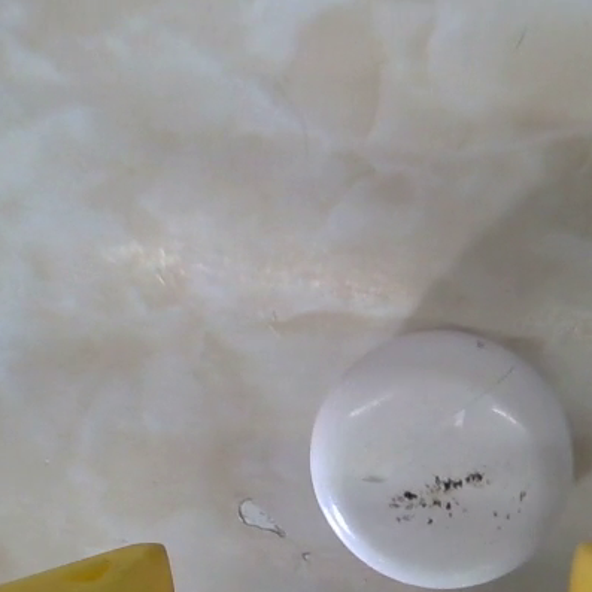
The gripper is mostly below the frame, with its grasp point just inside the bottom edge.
**Question:** how far is the white disc at pixel (443,458) in front of gripper along the direction its pointing
[centimeters]
**Answer:** 1.4 centimetres forward.

**Question:** Compute the x-y correction (end-effector frame, no approach) needed to point the gripper at the white disc at pixel (443,458). [centimeters]
**Answer:** Go 1.3 centimetres to the right and 1.2 centimetres up.

